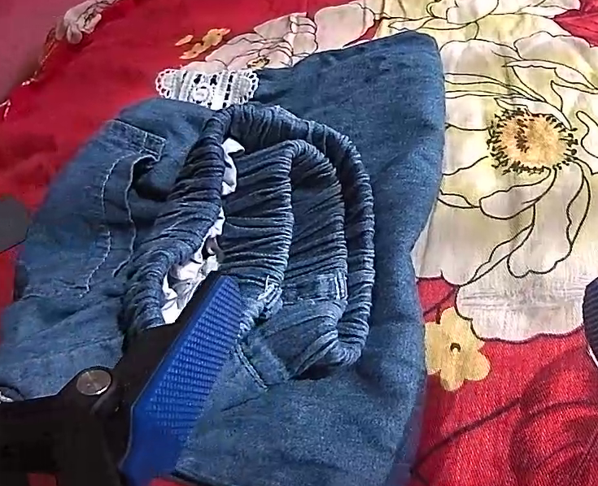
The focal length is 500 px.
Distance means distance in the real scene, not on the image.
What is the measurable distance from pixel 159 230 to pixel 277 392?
67mm

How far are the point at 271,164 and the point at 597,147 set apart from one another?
5.30 inches

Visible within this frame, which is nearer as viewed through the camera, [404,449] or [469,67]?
[404,449]

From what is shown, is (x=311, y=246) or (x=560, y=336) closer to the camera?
(x=560, y=336)

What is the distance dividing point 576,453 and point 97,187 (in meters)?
0.204

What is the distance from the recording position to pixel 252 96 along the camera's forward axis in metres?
0.245

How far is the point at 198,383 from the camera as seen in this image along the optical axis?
10.4cm

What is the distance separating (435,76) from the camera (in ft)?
0.702

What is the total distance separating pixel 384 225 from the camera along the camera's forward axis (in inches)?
6.90

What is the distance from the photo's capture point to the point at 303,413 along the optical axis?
0.502ft

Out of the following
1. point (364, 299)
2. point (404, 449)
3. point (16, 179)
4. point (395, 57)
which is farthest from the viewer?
point (16, 179)

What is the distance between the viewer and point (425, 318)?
17.2cm

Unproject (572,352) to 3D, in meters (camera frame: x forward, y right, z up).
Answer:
(0.140, 0.084, -0.038)

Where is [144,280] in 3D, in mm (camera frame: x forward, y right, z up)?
(156, -50, -13)

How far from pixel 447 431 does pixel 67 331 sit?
0.133 metres

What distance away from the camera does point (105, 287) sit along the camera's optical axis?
0.178 metres

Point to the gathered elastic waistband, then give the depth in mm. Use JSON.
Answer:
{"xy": [327, 231], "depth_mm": 173}

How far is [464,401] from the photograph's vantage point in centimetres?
14.8
